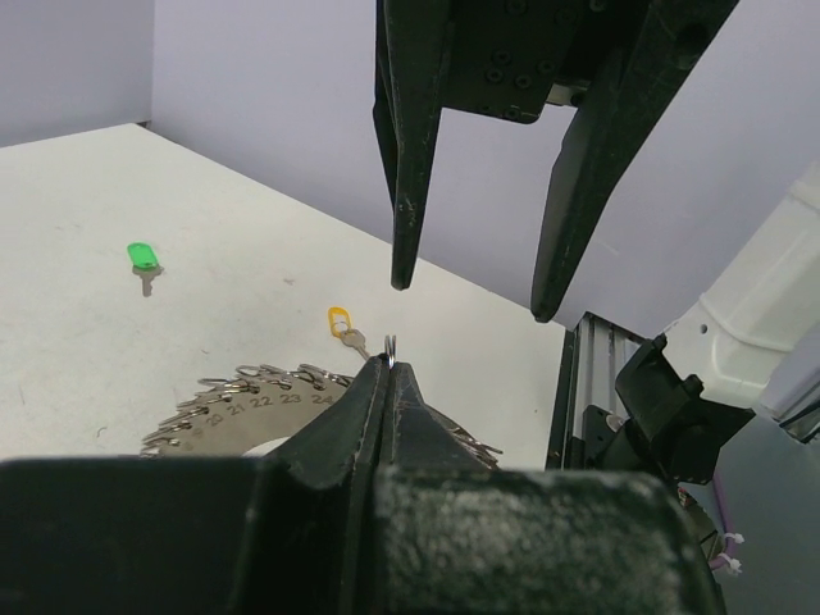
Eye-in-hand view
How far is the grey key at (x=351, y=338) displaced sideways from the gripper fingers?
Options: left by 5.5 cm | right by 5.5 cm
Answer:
left by 5.5 cm
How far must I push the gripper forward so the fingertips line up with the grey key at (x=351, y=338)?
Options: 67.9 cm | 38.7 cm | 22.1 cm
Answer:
22.1 cm
